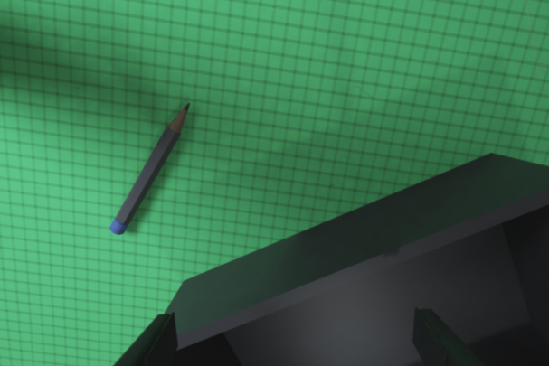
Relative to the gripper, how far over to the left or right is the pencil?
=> 3.5 inches to the left.
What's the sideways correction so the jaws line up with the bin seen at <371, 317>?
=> 2.2 inches to the right.
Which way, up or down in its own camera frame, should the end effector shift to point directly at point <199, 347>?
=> Down.
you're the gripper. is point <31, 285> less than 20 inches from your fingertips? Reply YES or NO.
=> YES.
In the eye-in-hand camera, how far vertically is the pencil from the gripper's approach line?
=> 1.8 inches up.
